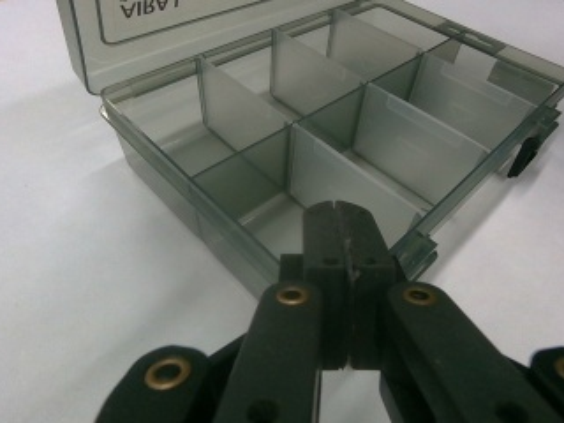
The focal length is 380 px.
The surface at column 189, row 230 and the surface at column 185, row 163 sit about 42 mm from each other.
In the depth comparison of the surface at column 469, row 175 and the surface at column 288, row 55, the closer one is the surface at column 469, row 175.
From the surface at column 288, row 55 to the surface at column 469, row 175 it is 118 mm.
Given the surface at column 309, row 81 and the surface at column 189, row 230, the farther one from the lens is the surface at column 309, row 81.
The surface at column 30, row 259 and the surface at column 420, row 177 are 171 mm apart.
